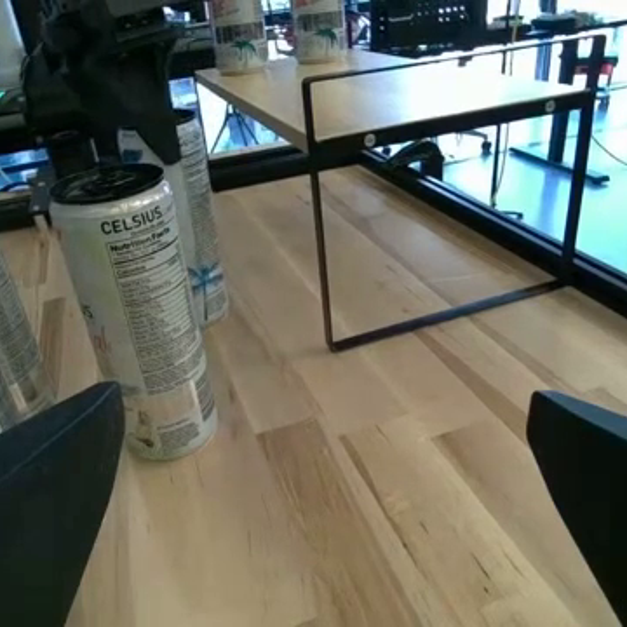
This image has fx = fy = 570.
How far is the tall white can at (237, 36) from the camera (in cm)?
60.4
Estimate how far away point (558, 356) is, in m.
0.369
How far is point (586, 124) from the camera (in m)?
0.383
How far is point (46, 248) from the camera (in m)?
0.621
